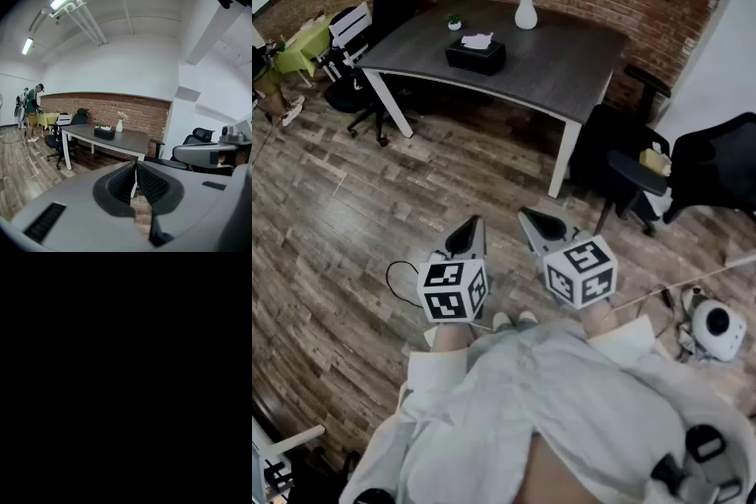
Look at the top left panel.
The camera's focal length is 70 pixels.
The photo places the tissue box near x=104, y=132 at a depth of 0.79 m.
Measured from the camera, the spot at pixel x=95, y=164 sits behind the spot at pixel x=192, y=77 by 0.62 m.
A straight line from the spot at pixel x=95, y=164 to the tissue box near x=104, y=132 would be 1.00 m long.
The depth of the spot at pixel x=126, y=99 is 1.43 m.
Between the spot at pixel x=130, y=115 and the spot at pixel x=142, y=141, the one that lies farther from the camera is the spot at pixel x=130, y=115.
